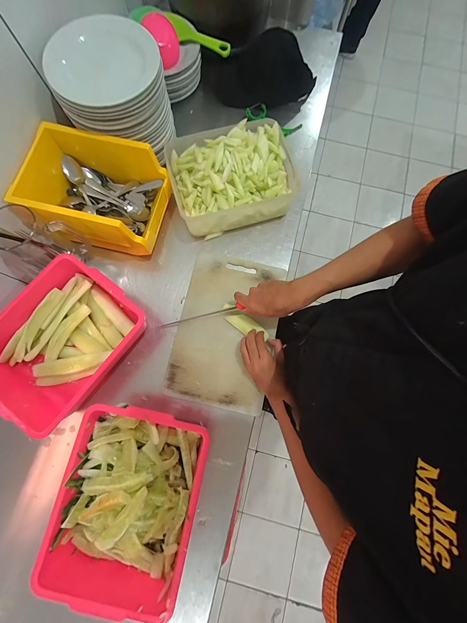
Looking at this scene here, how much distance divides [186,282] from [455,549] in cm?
55.8

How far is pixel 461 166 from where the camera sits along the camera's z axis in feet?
5.701

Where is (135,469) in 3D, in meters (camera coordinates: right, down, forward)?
(-0.174, 0.280, 0.430)

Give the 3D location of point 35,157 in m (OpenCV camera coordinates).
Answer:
(-0.430, -0.335, 0.526)

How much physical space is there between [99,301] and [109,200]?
0.253m

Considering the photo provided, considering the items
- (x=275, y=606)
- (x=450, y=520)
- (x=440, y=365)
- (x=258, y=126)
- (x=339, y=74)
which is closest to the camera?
(x=450, y=520)

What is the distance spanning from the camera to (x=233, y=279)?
1.957ft

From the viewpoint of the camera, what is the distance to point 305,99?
28.96 inches

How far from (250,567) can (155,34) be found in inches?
83.93

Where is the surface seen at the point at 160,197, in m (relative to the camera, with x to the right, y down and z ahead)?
(-0.176, -0.274, 0.580)

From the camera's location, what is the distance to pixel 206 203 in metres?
0.596

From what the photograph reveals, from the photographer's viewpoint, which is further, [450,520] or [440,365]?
[440,365]

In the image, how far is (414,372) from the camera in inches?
8.43

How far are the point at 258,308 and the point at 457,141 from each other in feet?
8.011

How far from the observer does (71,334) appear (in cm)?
54.2

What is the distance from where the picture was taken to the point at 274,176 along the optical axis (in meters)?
0.599

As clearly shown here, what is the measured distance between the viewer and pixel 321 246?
1.603 m

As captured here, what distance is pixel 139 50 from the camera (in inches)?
19.69

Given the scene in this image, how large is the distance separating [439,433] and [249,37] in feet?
3.281

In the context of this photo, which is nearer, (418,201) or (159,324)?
(418,201)

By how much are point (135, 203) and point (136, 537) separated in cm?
69.1

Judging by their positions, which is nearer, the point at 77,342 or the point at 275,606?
the point at 77,342

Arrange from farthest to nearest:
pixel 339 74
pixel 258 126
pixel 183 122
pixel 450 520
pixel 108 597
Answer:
1. pixel 339 74
2. pixel 183 122
3. pixel 258 126
4. pixel 108 597
5. pixel 450 520
